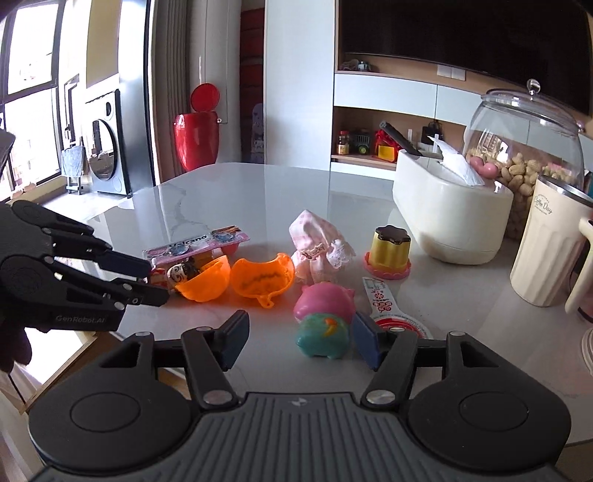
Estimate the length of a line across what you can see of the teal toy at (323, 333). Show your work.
True size ~ 3.0 cm
Edge pixels: (321, 356), (326, 313)
Size in pixels = sqrt((326 - 321)**2 + (356 - 313)**2) = 43 px
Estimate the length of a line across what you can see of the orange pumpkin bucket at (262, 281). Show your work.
True size ~ 5.5 cm
Edge pixels: (232, 286), (294, 278)
Size in pixels = sqrt((294 - 232)**2 + (286 - 278)**2) = 63 px
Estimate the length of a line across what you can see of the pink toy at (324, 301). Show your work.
True size ~ 4.1 cm
Edge pixels: (297, 301), (354, 303)
Size in pixels = sqrt((354 - 297)**2 + (303 - 301)**2) = 57 px
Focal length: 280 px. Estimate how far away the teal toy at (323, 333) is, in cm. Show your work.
Depth = focal length * true size / size in pixels = 280 * 3.0 / 43 = 19.5 cm
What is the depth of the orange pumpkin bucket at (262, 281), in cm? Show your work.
Depth = focal length * true size / size in pixels = 280 * 5.5 / 63 = 24.4 cm
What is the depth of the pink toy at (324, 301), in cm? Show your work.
Depth = focal length * true size / size in pixels = 280 * 4.1 / 57 = 20.1 cm
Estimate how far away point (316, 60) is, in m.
1.199
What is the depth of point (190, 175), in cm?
60.6
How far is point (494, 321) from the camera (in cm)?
20.7
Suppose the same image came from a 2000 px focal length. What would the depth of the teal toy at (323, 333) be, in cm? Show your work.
Depth = focal length * true size / size in pixels = 2000 * 3.0 / 43 = 139.5 cm
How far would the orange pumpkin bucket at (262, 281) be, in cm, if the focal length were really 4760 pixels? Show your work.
Depth = focal length * true size / size in pixels = 4760 * 5.5 / 63 = 415.6 cm
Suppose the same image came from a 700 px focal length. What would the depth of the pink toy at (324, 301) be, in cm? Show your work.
Depth = focal length * true size / size in pixels = 700 * 4.1 / 57 = 50.4 cm
